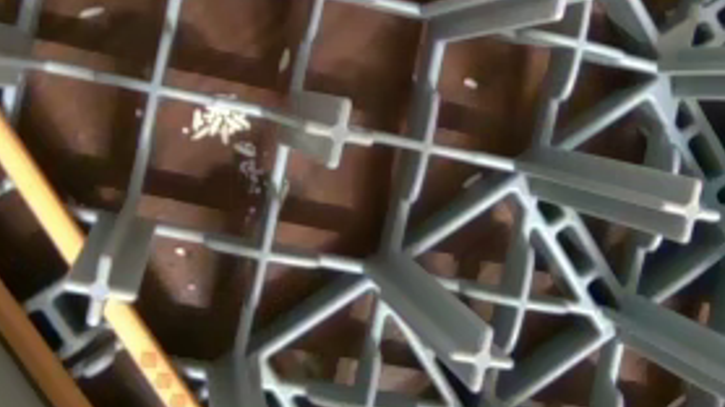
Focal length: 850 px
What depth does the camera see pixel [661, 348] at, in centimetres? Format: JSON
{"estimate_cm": 24}
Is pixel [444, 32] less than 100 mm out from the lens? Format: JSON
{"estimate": false}
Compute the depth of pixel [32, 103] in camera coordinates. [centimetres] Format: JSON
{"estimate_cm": 24}
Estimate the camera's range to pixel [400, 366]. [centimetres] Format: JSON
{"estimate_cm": 26}
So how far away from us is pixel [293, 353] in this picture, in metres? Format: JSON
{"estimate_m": 0.26}
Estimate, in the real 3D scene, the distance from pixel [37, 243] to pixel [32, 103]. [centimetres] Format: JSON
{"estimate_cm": 4}
